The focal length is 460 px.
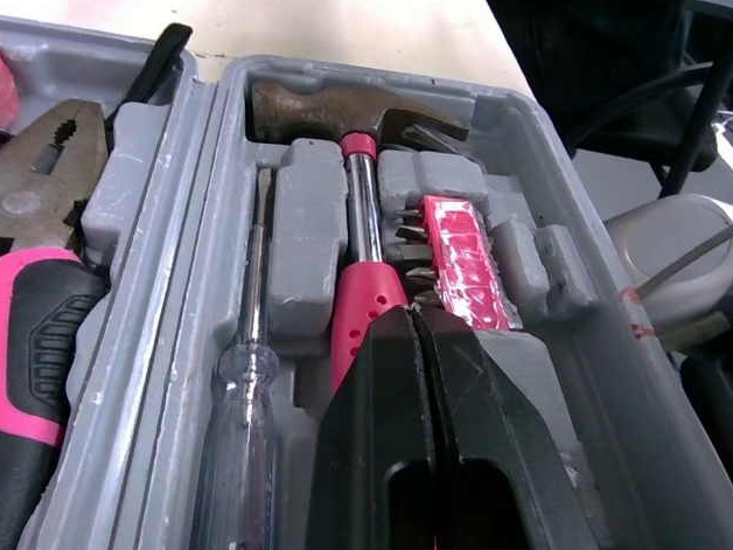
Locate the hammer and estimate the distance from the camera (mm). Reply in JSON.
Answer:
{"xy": [363, 210], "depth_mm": 128}

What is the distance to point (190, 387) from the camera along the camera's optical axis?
8.9cm

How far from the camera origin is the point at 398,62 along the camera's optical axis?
0.709 ft

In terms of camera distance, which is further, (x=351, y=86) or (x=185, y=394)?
(x=351, y=86)

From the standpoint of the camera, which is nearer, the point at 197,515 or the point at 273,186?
the point at 197,515

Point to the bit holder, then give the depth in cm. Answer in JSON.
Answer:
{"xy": [458, 245], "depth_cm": 12.5}

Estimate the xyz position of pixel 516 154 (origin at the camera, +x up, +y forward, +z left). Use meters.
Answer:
(0.044, 0.165, -0.055)

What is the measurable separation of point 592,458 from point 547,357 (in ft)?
0.084

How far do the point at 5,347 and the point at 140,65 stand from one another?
104 millimetres

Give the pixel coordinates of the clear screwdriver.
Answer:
[252,380]

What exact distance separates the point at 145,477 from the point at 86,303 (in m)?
0.043

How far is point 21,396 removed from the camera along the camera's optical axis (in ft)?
0.272

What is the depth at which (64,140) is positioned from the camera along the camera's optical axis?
123mm

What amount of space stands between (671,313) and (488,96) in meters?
0.180

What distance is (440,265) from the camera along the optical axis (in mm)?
120

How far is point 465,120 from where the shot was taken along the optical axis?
17.1 cm

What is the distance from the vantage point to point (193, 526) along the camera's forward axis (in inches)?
3.15

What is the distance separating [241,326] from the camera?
0.103 m

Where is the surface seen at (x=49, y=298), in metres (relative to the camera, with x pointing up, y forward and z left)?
(-0.005, 0.095, 0.066)

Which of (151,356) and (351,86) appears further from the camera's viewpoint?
(351,86)
